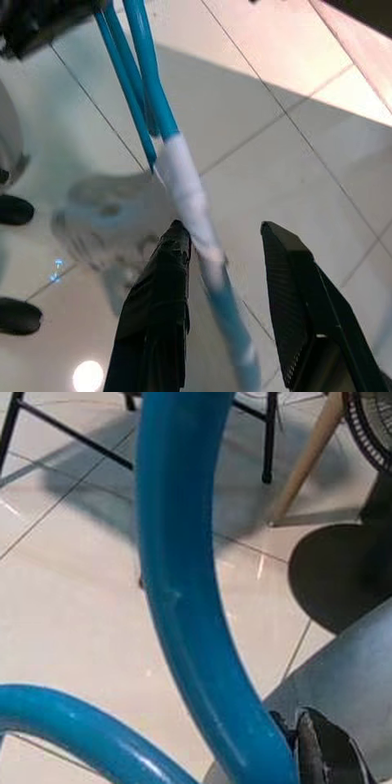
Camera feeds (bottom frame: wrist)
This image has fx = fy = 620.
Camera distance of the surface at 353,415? From where the picture was taken, the surface at 353,415 is about 0.917 metres away.
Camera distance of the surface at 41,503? From where the picture was taken, the surface at 41,503 is about 1.113 metres away.
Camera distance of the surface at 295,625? From where the picture was taken, the surface at 295,625 is about 1.006 metres away.
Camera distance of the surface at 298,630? From where the picture was taken, the surface at 298,630 is about 1.002 metres away.
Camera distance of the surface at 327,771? From where the picture was taken, the surface at 327,771 is about 0.081 metres away.
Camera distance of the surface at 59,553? From where the picture was taken, the surface at 59,553 is about 1.038 metres away.
